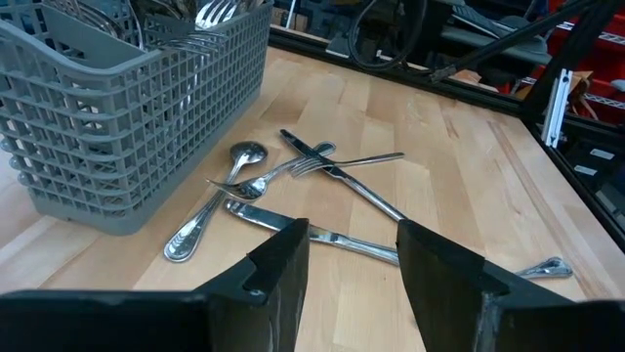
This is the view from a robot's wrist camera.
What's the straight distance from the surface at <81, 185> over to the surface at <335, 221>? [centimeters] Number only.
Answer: 20.3
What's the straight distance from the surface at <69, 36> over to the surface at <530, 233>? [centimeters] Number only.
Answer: 46.7
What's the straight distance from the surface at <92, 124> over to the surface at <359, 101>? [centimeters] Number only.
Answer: 42.4
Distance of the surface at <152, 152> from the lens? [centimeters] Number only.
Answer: 23.4
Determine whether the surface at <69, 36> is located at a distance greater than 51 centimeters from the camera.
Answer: No
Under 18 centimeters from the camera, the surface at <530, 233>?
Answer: No
